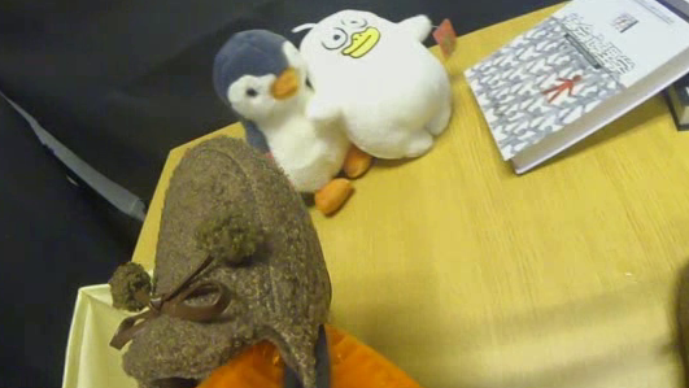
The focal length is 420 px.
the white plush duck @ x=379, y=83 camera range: 17 inches
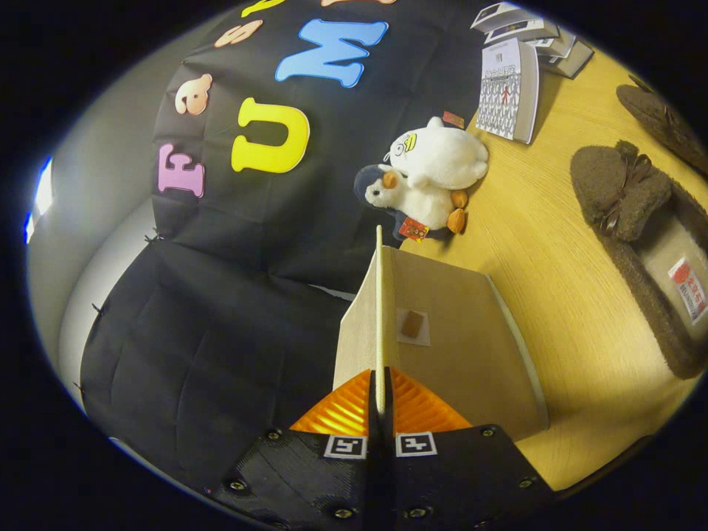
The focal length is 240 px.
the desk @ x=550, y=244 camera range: 8 inches
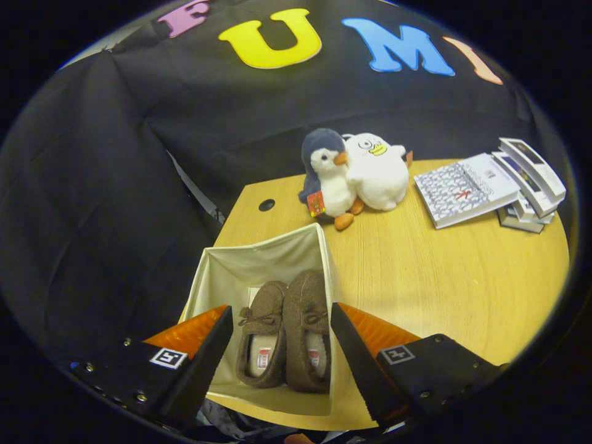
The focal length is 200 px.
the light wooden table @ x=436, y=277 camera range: 12 inches
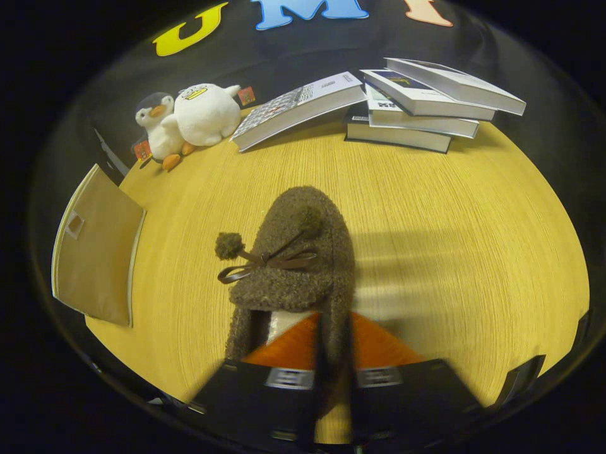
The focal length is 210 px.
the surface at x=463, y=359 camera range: 4 inches
